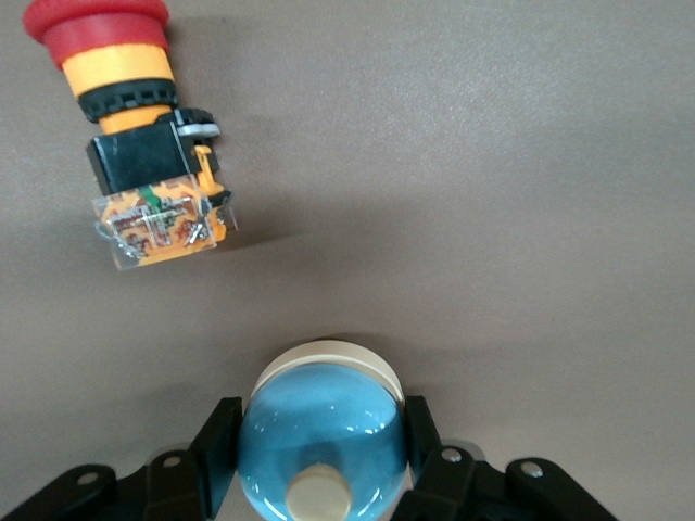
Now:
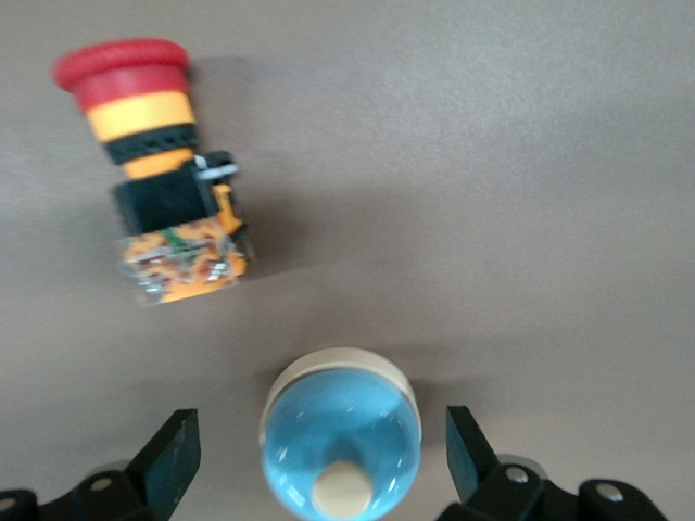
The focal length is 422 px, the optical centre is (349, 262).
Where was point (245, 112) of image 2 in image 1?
[229, 74]
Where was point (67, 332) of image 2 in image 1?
[45, 304]
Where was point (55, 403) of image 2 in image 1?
[32, 378]
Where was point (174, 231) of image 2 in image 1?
[151, 190]
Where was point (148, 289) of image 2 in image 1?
[126, 251]
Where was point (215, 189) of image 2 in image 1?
[196, 149]
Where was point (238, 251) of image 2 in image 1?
[219, 217]
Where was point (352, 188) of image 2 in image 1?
[338, 154]
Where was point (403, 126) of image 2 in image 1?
[390, 90]
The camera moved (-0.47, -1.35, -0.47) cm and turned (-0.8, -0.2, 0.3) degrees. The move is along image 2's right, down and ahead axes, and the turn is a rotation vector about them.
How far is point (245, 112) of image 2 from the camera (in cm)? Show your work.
Same point in image 1: (229, 74)
Lens distortion: small
With the camera's turn undone = (229, 74) rotated by (0.8, 0.2, -0.3) degrees = (229, 68)
Shift in y = 68 − 112 = -44 px
Pixels from centre = 68 − 262 = -194 px
Depth = (focal length × move down − pixels from centre × move ahead) / shift = (422 × (-1.35) − (-194) × (-0.47)) / (-44) = (-569.7 − 91.18) / (-44) = -660.88 / (-44) = 15.0 cm
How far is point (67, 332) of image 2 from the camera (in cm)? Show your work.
Same point in image 1: (45, 304)
Lens distortion: small
With the camera's turn undone = (45, 304) rotated by (0.8, 0.2, -0.3) degrees = (48, 300)
Shift in y = 300 − 332 = -32 px
Pixels from centre = 300 − 262 = 38 px
Depth = (focal length × move down − pixels from centre × move ahead) / shift = (422 × (-1.35) − 38 × (-0.47)) / (-32) = (-569.7 − (-17.86)) / (-32) = -551.84 / (-32) = 17.2 cm
